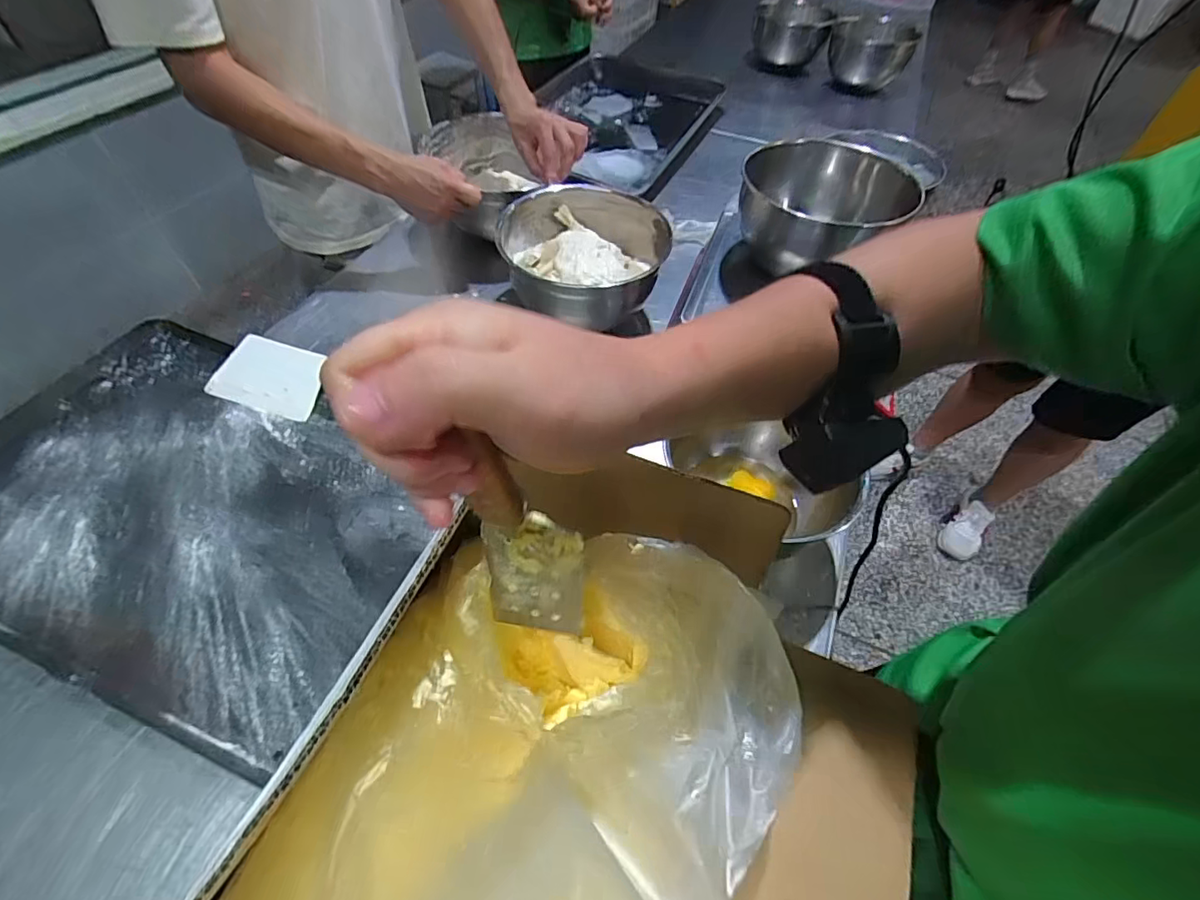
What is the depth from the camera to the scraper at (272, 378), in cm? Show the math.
Edge pixels: (211, 375), (315, 406)
Actual span parallel to the image plane ≈ 14.6 cm
Span in the image = √((315 − 211)² + (406 − 375)²) = 109 px
Focal length ≈ 520 px
Distance from the camera = focal length × actual span / span in the image = 520 × 14.6 / 109 = 69.7 cm
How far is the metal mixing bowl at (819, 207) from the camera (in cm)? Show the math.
Edge pixels: (738, 200), (924, 200)
Actual span parallel to the image plane ≈ 26.6 cm
Span in the image = 924 − 738 = 186 px
Distance from the camera = focal length × actual span / span in the image = 520 × 26.6 / 186 = 74.4 cm
